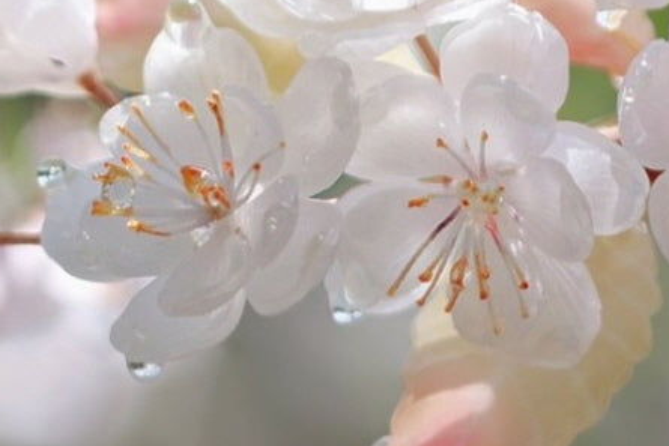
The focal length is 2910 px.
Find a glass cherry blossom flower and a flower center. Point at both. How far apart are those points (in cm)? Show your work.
Glass cherry blossom flower: pixel (205, 189), depth: about 19.4 cm
Flower center: pixel (463, 236), depth: about 19.6 cm
Gap in the image plane: about 1.8 cm
Depth gap = 19.6 - 19.4 = 0.2 cm
Total distance = sqrt(gap in the image plane^2 + depth gap^2) = sqrt(1.8^2 + 0.2^2) = 1.8 cm
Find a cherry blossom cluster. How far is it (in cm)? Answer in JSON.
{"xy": [438, 95], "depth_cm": 19.3}
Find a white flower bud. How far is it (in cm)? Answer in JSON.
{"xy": [17, 21], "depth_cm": 20.8}
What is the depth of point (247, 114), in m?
0.19
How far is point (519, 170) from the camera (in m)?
0.19
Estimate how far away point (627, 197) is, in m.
0.19
